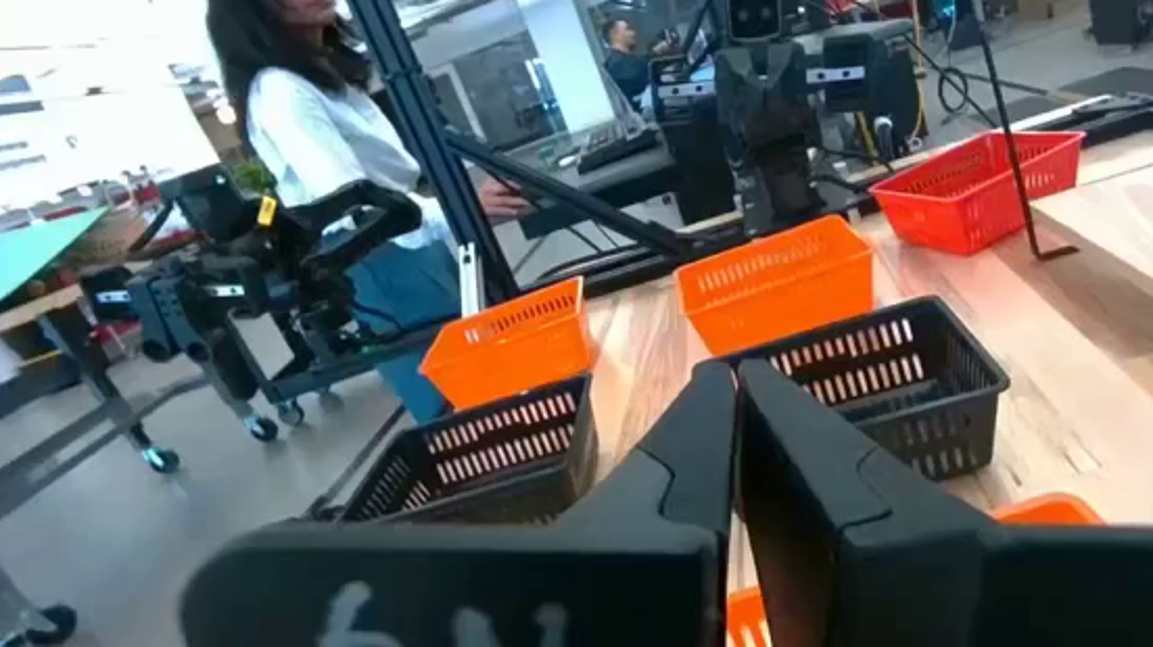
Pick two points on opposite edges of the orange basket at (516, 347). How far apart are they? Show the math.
Actual span ≈ 15.4 cm
Opposite edges: (430, 379), (585, 321)
Apparent span = sqrt((585 - 430)^2 + (379 - 321)^2) = 165 px
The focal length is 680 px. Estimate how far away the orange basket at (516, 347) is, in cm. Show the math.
Depth = focal length * actual span / apparent span = 680 * 15.4 / 165 = 63.5 cm
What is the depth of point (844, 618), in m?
0.06
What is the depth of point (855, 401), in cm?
41.2
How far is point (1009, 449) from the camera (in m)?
0.33
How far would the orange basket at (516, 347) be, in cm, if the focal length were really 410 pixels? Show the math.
Depth = focal length * actual span / apparent span = 410 * 15.4 / 165 = 38.3 cm
